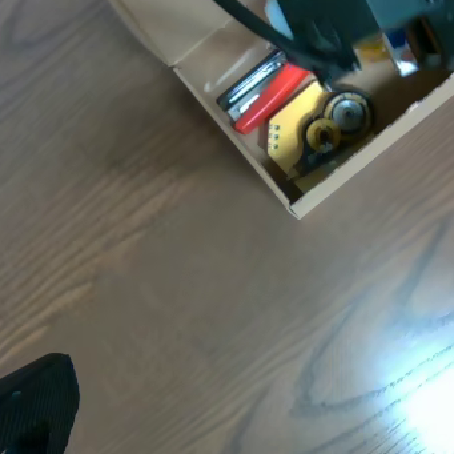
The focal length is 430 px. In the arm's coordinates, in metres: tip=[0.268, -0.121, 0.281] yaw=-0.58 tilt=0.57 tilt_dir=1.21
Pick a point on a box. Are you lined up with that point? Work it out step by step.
Box: at (204, 44)
Going straight down, the gripper lands at: (316, 297)
Gap right in the image: about -0.077 m
Gap up in the image: about 0.186 m
Image right, in the arm's axes = (cos(yaw), sin(yaw)) = (cos(-0.58), sin(-0.58)) = (0.836, -0.548)
Image up, in the arm's axes = (-sin(yaw), cos(yaw)) = (0.548, 0.836)
Move = gap right * image right + gap up * image up = -0.077 * (0.836, -0.548) + 0.186 * (0.548, 0.836) = (0.038, 0.198) m
Goal = tip + move = (0.268, -0.121) + (0.038, 0.198) = (0.306, 0.077) m
Distance to move = sqrt(0.038^2 + 0.198^2) = 0.202 m
Lined up (within 0.02 m)? 0.202 >= 0.02, so no
